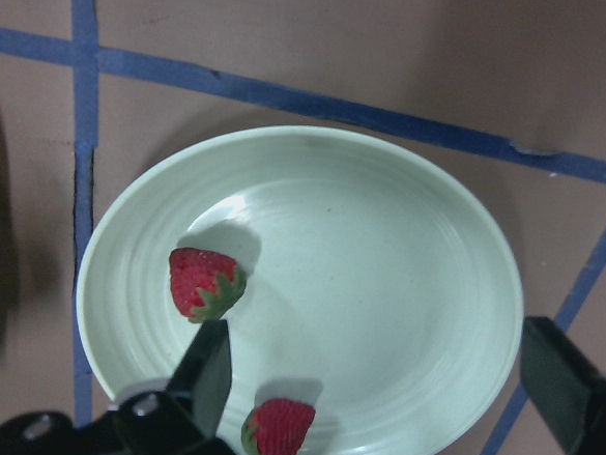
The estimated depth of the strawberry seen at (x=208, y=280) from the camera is 199 millimeters.
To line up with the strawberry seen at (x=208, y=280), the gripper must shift left.
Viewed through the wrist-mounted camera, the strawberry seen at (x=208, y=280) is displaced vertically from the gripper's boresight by 2 millimeters up.
